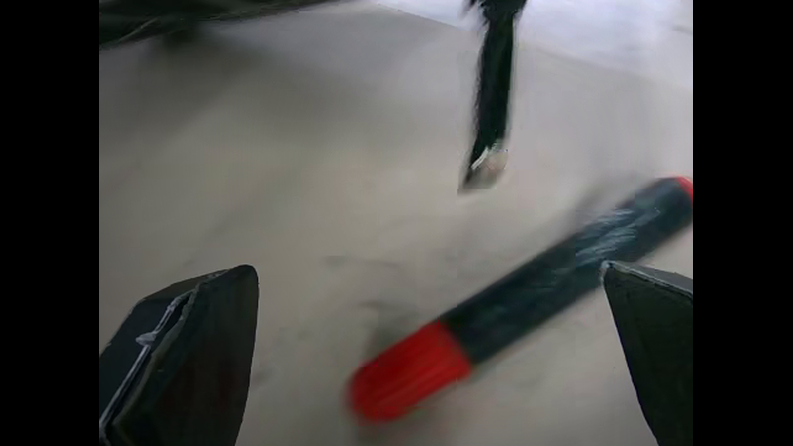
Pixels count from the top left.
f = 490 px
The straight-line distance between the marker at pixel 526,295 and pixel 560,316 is 1.2 cm.
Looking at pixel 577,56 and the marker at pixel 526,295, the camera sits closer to the marker at pixel 526,295.
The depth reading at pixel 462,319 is 13.8 cm.
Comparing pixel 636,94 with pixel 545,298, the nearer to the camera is pixel 545,298.
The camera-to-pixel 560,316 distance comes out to 14.1 cm.
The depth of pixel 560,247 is 14.5 cm.
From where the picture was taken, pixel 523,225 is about 15.5 cm away.
